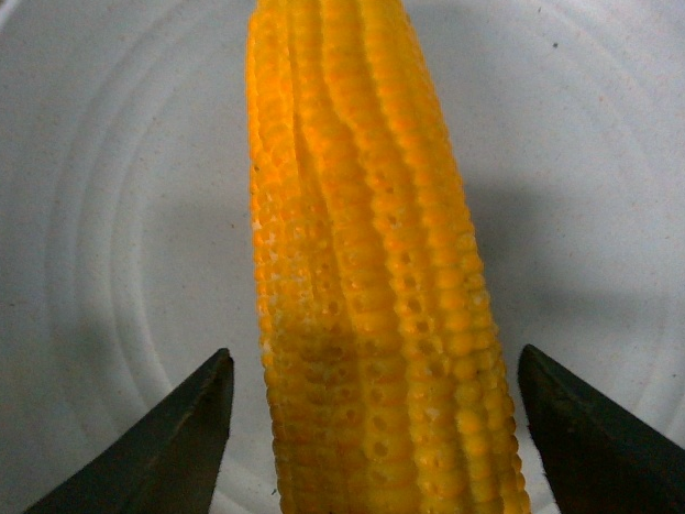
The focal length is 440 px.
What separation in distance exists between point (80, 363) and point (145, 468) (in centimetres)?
6.8

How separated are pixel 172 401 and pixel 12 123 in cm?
8.7

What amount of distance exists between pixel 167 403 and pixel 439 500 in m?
0.05

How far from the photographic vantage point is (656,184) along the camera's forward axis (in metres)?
0.13

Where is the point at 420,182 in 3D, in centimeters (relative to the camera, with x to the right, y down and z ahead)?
(1.5, -1.5, 8.7)

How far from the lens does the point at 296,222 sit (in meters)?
0.09

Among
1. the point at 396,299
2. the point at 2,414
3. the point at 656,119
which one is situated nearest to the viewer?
the point at 396,299

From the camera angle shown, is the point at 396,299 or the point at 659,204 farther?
the point at 659,204

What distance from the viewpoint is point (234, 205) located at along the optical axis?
128mm

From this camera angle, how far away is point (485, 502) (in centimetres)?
7.8

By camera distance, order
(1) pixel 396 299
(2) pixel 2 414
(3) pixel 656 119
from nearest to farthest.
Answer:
1. (1) pixel 396 299
2. (2) pixel 2 414
3. (3) pixel 656 119

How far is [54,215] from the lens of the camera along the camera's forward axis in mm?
118

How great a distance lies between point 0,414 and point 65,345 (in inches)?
0.81

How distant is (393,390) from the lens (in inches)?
3.12

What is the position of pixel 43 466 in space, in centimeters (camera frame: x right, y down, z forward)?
(-7.4, 5.2, 10.6)

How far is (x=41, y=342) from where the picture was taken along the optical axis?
114 mm

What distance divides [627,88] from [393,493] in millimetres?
132

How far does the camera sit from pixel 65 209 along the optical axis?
119 millimetres

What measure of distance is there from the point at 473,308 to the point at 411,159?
32 mm

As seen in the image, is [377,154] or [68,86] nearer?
[377,154]

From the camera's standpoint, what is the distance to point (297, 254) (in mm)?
85

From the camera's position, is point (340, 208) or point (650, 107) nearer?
point (340, 208)

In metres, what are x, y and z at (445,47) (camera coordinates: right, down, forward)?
(0.032, -0.065, 0.136)
